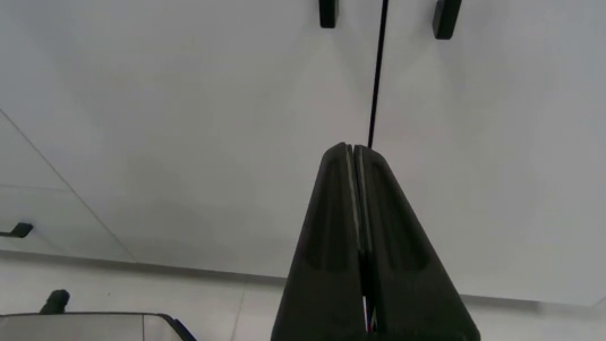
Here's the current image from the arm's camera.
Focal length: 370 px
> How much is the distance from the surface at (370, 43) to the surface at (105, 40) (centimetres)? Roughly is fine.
21 cm
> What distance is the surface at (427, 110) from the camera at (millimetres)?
329 mm
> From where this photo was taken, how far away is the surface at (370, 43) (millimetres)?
283 mm
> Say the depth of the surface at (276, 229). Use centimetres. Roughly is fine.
54 cm
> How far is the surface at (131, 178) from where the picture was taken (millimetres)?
476 mm
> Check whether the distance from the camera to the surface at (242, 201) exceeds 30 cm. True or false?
true
